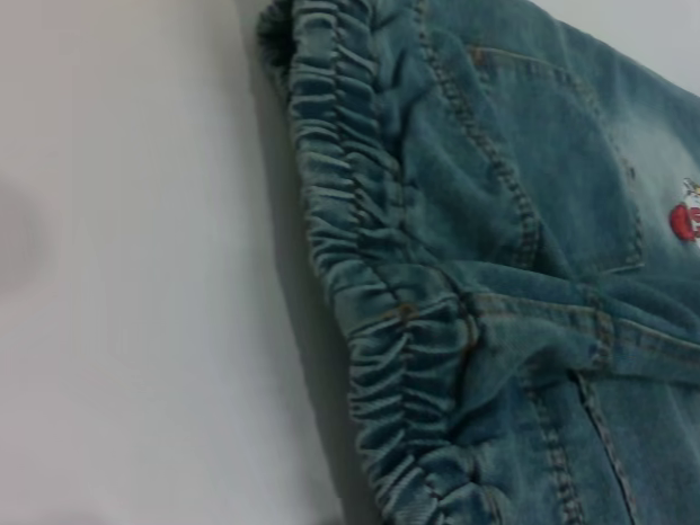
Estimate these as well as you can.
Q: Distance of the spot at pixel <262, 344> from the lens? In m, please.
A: 0.227 metres
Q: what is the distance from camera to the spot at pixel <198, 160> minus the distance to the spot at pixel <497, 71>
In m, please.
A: -0.121 metres
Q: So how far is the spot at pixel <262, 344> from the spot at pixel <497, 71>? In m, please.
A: 0.207 metres
